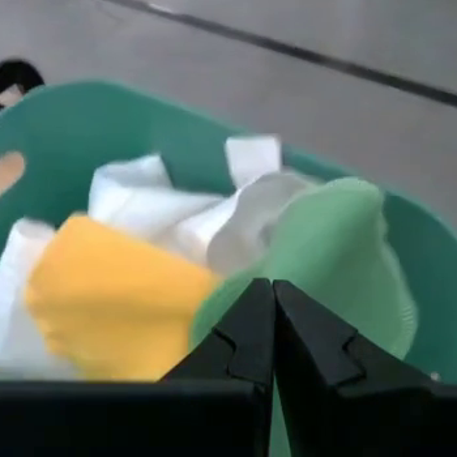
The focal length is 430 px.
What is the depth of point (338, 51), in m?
1.957
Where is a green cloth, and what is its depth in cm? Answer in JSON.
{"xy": [329, 253], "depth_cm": 11.0}
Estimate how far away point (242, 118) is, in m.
1.734
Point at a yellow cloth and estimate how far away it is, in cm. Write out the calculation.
Location: (118, 294)
Endpoints: (31, 273), (187, 341)
Span in the image = √((187 - 31)² + (341 - 273)²) = 170 px
True span ≈ 8.0 cm
Distance from the camera = focal length · true span / span in the image = 430 · 8.0 / 170 = 20.2 cm
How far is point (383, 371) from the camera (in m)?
0.062
